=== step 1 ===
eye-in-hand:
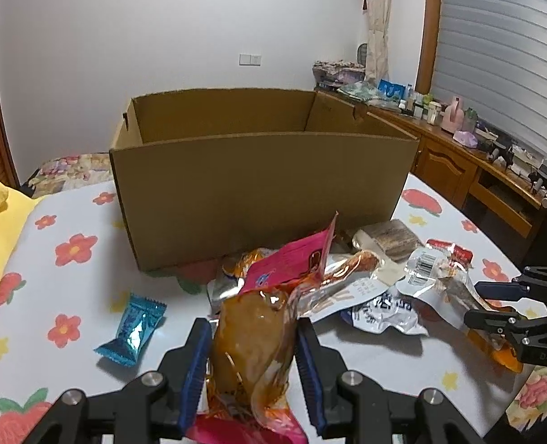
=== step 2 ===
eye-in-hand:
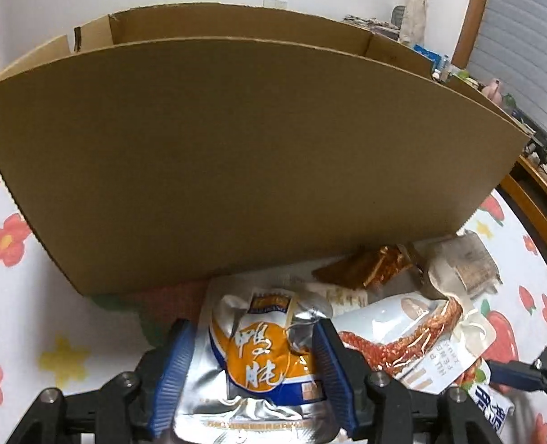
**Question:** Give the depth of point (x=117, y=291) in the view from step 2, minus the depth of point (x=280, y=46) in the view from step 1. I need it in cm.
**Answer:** -177.6 centimetres

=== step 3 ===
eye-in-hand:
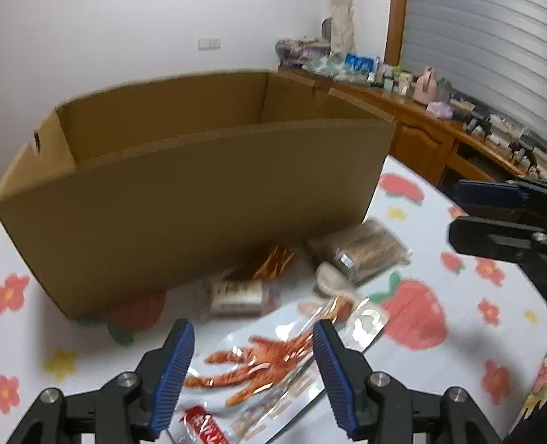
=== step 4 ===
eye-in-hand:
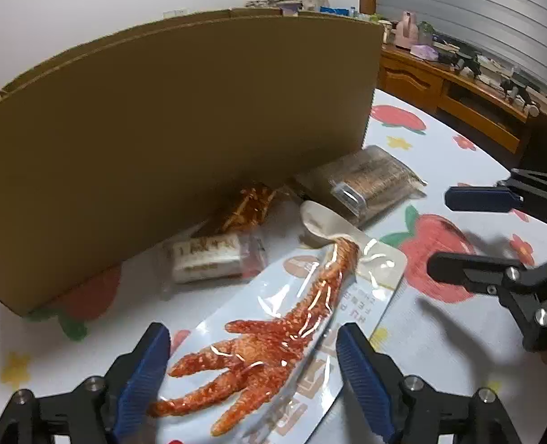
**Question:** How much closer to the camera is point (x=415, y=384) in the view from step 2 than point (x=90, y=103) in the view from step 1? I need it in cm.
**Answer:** 143.0 centimetres

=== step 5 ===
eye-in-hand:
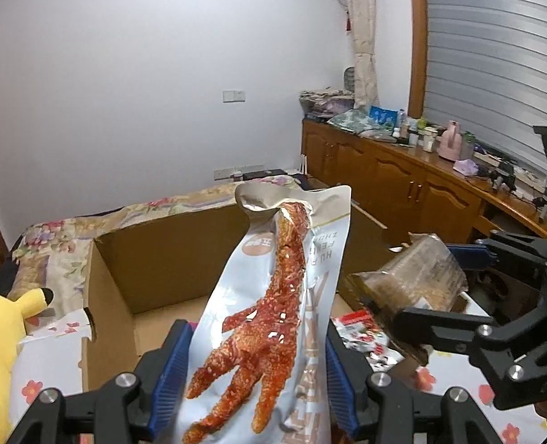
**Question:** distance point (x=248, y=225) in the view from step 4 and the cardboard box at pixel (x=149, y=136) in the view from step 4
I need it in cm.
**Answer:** About 8.0 centimetres

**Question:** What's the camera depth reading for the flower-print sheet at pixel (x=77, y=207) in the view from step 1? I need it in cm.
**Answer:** About 31.6 centimetres

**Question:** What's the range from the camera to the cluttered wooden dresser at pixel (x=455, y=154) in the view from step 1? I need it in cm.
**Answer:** About 117.8 centimetres

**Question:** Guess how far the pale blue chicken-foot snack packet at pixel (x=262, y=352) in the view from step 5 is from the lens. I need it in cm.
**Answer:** About 10.0 centimetres

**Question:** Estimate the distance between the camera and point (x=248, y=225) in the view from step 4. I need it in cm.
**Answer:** About 17.2 centimetres

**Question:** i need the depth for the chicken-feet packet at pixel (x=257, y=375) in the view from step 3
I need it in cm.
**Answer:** About 16.1 centimetres

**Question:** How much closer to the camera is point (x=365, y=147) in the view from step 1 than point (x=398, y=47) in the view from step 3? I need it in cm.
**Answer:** 129.8 centimetres

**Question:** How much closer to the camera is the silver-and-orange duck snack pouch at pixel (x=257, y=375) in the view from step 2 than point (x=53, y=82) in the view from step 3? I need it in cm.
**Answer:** 114.3 centimetres

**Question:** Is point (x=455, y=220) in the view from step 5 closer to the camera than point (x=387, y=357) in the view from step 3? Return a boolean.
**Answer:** False

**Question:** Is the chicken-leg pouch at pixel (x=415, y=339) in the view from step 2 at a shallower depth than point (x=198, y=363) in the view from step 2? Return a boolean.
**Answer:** False

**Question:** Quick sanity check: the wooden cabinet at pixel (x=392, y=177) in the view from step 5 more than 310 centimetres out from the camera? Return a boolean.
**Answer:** False

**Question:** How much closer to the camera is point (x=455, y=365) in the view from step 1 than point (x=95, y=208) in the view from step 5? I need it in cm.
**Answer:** 156.3 centimetres

